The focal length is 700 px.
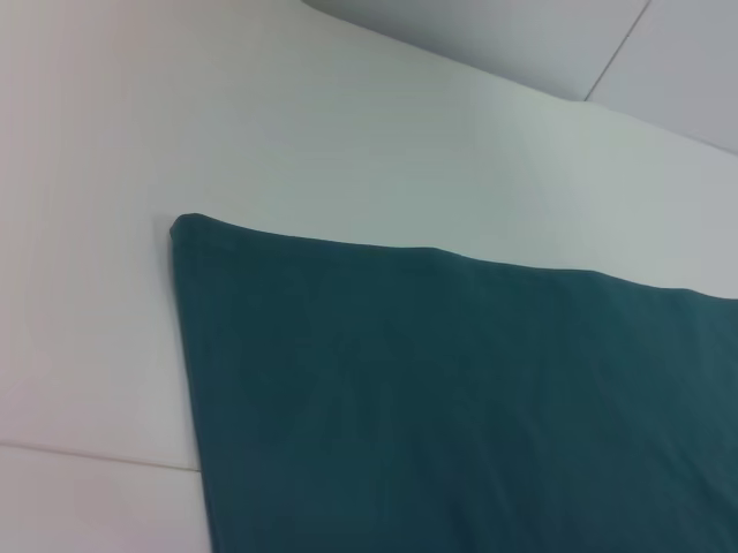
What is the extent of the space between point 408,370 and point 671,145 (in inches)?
23.25

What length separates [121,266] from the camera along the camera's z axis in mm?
365

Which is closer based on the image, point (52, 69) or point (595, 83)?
point (52, 69)

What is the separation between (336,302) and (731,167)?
656 mm

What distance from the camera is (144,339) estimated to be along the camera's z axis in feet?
1.107

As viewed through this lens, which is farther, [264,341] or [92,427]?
[264,341]

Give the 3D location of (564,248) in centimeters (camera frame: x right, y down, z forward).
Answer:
(16.0, -2.6, 55.4)

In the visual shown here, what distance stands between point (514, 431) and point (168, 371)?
0.186 metres

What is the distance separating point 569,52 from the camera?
77.9 centimetres

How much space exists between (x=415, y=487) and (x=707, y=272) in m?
0.412

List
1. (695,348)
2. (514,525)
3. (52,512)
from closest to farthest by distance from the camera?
(52,512), (514,525), (695,348)

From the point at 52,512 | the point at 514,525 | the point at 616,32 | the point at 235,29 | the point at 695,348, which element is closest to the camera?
the point at 52,512

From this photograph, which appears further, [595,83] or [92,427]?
[595,83]

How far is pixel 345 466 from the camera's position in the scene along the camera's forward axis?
0.325 meters

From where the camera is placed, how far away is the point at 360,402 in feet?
1.167

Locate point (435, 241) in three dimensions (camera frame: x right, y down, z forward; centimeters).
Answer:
(5.2, -2.8, 49.3)

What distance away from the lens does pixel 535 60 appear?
30.73 inches

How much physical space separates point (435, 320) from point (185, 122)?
220mm

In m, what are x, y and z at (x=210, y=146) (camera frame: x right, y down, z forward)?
(-0.101, -0.091, 0.474)

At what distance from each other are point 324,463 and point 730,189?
0.666 m

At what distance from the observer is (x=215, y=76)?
0.545 meters

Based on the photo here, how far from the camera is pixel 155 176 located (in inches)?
16.87

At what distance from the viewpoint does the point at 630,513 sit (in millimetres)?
371
